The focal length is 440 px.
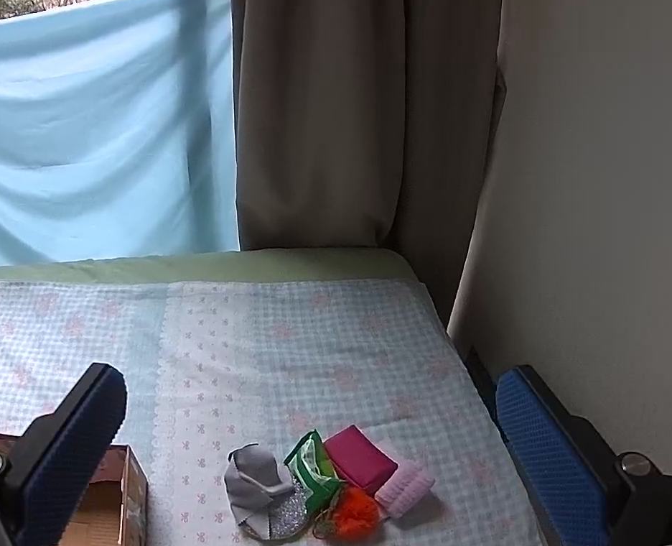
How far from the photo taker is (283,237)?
41.21 inches

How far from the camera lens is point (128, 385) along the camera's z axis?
26.87 inches

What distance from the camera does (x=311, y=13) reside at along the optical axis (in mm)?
730

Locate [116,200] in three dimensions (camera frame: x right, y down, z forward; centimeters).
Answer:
(-60.1, -19.3, 109.5)

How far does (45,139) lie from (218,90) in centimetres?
49.1

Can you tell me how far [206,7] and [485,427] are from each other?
1.04 meters

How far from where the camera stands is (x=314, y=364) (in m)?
0.76

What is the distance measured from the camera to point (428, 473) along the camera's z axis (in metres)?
0.55

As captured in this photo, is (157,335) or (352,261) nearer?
(157,335)

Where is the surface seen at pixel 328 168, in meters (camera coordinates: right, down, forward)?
(-0.015, -0.221, 0.917)

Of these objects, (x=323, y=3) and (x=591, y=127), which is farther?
(x=323, y=3)

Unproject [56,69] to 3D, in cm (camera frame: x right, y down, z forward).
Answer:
(-69.4, -50.1, 85.0)

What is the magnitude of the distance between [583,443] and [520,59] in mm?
853

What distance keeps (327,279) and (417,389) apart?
0.33 metres

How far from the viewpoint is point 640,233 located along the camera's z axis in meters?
0.52

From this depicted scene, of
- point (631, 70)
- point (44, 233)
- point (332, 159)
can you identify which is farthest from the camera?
point (44, 233)

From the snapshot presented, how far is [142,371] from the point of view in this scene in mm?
712

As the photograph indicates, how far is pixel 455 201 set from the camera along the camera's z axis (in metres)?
0.98

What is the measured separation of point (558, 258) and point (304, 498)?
0.57 meters

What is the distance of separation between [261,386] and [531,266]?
550 millimetres

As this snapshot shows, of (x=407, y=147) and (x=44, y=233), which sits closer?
(x=407, y=147)

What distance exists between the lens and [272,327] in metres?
0.82

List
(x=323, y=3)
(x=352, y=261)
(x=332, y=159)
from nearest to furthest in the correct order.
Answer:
(x=323, y=3)
(x=332, y=159)
(x=352, y=261)
